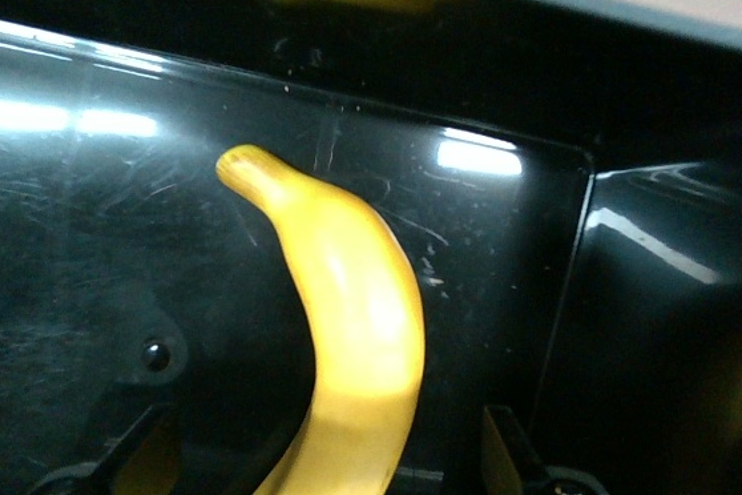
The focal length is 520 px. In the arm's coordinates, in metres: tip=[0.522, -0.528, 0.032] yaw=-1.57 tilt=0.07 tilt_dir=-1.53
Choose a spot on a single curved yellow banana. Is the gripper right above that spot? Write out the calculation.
Single curved yellow banana: at (353, 370)
Where the gripper would land: (330, 436)
Offset right in the image ≈ 0.007 m
Offset up in the image ≈ 0.023 m
Image right, in the arm's axes = (cos(yaw), sin(yaw)) = (cos(-1.57), sin(-1.57)) = (0.001, -1.000)
Image up, in the arm's axes = (-sin(yaw), cos(yaw)) = (1.000, 0.001)
Move = offset right × image right + offset up × image up = 0.007 × (0.001, -1.000) + 0.023 × (1.000, 0.001) = (0.023, -0.007) m
Target = tip + move = (0.522, -0.528) + (0.023, -0.007) = (0.545, -0.535) m
Distance to move = √(0.023² + (-0.007)²) = 0.024 m
Lined up (within 0.02 m)? 0.024 ≥ 0.02, so no
